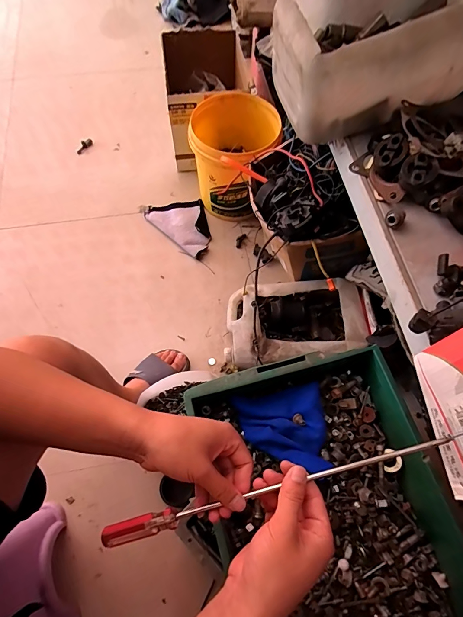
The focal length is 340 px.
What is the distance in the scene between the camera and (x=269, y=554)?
0.270m

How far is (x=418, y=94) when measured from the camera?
0.604m

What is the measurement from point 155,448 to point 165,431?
1.8cm

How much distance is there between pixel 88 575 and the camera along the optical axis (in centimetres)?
66.8

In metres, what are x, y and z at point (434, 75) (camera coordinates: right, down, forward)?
(0.329, -0.370, 0.588)

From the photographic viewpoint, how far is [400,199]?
561 millimetres

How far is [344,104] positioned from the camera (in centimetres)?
58.9

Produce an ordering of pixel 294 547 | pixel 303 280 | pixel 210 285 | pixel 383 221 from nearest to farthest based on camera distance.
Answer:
pixel 294 547 → pixel 383 221 → pixel 303 280 → pixel 210 285

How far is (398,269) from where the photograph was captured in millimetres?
518

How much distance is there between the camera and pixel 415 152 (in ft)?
1.816

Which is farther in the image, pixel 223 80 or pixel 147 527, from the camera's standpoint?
pixel 223 80

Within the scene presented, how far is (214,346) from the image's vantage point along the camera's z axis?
930 millimetres

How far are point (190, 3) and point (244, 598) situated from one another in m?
2.069

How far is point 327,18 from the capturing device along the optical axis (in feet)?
2.288

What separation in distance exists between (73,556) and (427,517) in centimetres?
72.4

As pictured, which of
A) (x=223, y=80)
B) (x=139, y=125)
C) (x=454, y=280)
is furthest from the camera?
(x=139, y=125)

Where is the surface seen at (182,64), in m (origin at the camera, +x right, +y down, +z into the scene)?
(-0.160, -0.794, 1.207)

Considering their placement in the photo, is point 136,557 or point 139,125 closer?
point 136,557

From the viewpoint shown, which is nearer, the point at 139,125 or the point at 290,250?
the point at 290,250

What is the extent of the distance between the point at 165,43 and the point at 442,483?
4.921ft

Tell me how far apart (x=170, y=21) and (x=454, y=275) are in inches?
70.25

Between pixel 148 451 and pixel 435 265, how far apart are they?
1.592 ft

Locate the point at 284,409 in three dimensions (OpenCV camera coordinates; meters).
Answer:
(0.097, 0.190, 0.598)
